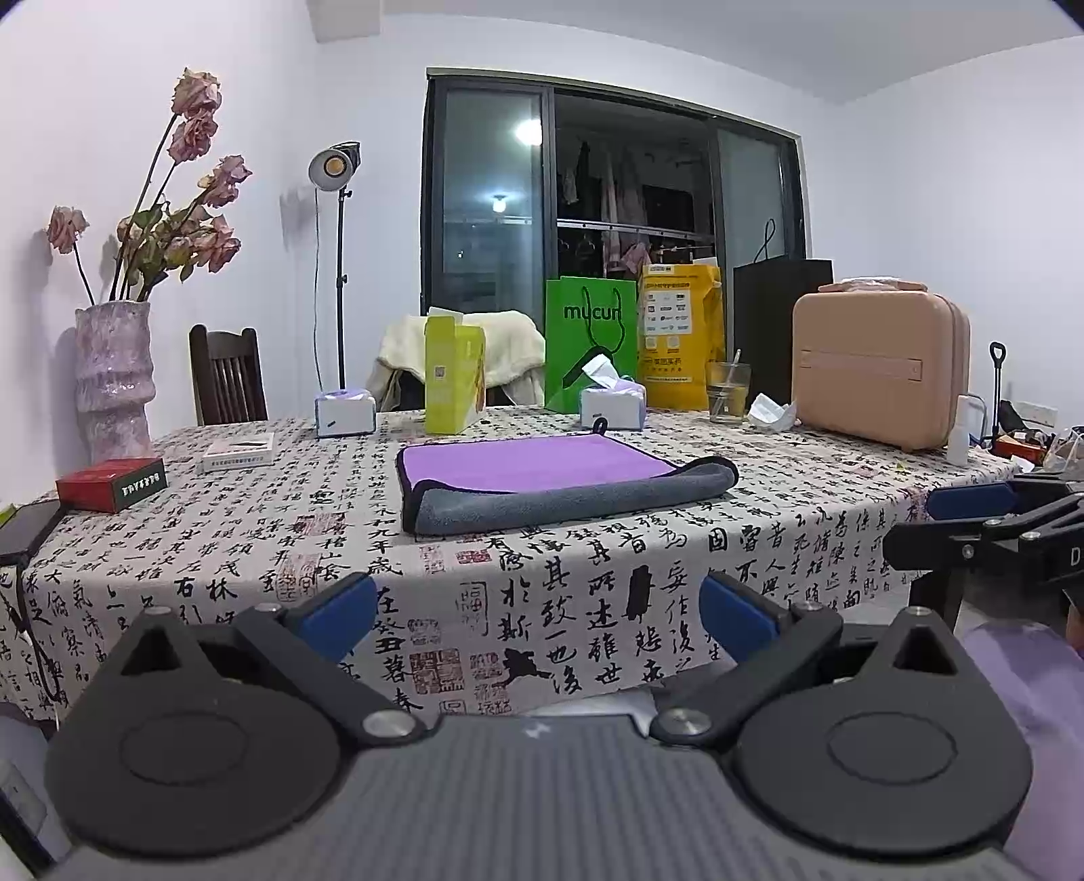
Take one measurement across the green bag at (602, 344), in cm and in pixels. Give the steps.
Actual size ≈ 18.6 cm
Opposite edges: (546, 344), (637, 344)
Size in pixels = 637 − 546 = 91 px
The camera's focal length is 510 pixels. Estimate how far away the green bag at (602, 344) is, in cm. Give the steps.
Depth = focal length × actual size ÷ size in pixels = 510 × 18.6 ÷ 91 = 104.2 cm
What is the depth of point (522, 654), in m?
0.339
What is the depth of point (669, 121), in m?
2.531
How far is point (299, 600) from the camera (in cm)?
29.0
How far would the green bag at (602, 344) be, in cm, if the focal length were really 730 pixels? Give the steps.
Depth = focal length × actual size ÷ size in pixels = 730 × 18.6 ÷ 91 = 149.2 cm
